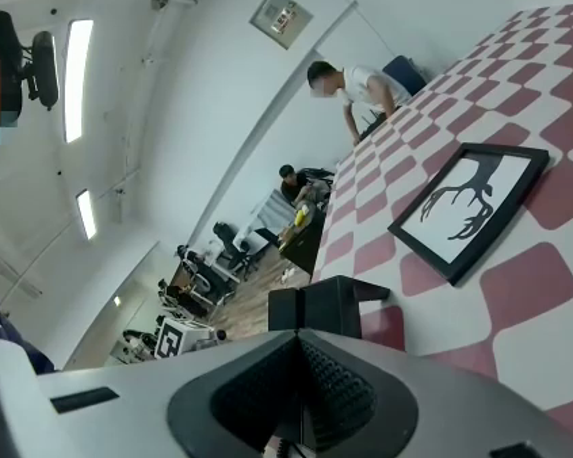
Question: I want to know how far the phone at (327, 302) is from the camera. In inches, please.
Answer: around 7.9 inches

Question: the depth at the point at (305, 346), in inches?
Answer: around 3.7 inches

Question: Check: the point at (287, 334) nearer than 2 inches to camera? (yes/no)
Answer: no

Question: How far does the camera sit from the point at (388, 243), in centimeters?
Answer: around 31.2 centimeters

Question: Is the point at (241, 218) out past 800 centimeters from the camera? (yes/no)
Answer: no

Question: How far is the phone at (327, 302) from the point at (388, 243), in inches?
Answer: around 6.9 inches

